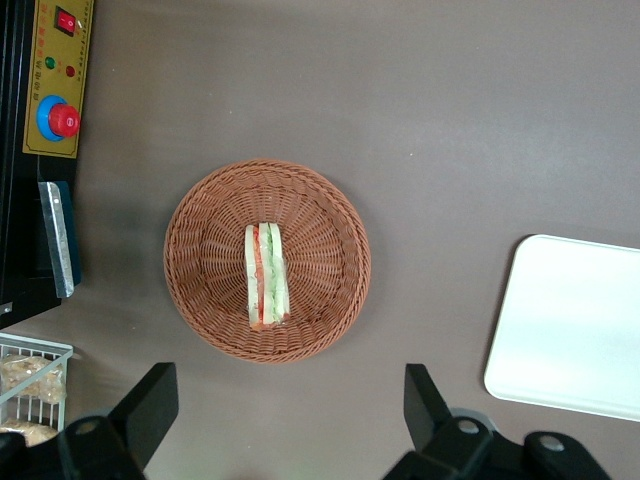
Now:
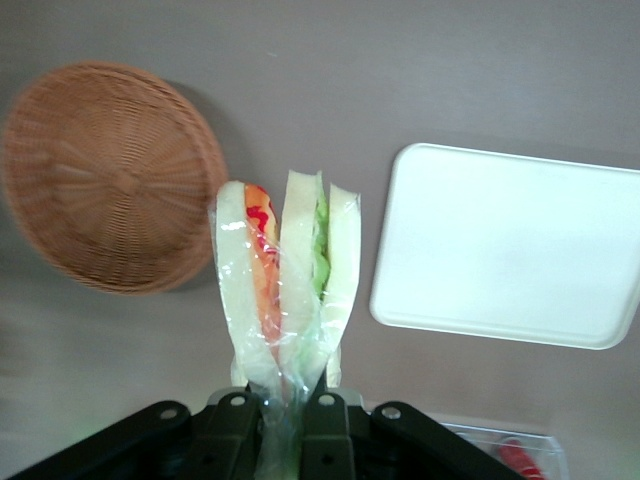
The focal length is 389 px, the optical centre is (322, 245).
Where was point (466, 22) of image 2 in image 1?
[585, 133]
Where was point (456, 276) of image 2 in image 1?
[565, 355]
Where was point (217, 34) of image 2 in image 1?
[364, 135]
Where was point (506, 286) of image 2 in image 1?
[614, 367]
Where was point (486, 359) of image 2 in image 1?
[592, 437]
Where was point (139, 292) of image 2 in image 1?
[275, 361]
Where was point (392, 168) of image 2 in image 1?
[513, 256]
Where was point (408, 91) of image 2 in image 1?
[530, 189]
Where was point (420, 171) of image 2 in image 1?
[537, 258]
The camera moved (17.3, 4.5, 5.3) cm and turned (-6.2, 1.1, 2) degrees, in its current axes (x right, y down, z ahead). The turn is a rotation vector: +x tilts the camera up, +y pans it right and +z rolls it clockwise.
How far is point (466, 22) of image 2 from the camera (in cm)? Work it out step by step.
In image 1: (585, 133)
Lens distortion: small
Without the rotation = (585, 133) rotated by (6.2, -1.1, -2) degrees = (579, 78)
Shift in x = 579 − 466 = 113 px
Pixels from centre = 579 − 322 = 257 px
Depth = (focal length × move right − pixels from centre × move ahead) ÷ shift = (389 × 17.3 − 257 × 5.3) ÷ 113 = (6729.7 − 1362.1) ÷ 113 = 5367.6 ÷ 113 = 47.5 cm
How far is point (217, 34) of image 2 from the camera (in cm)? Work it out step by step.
In image 1: (364, 135)
Lens distortion: small
Without the rotation = (364, 135) rotated by (6.2, -1.1, -2) degrees = (353, 87)
Shift in x = 353 − 217 = 136 px
Pixels from centre = 353 − 322 = 31 px
Depth = (focal length × move right − pixels from centre × move ahead) ÷ shift = (389 × 17.3 − 31 × 5.3) ÷ 136 = (6729.7 − 164.3) ÷ 136 = 6565.4 ÷ 136 = 48.3 cm
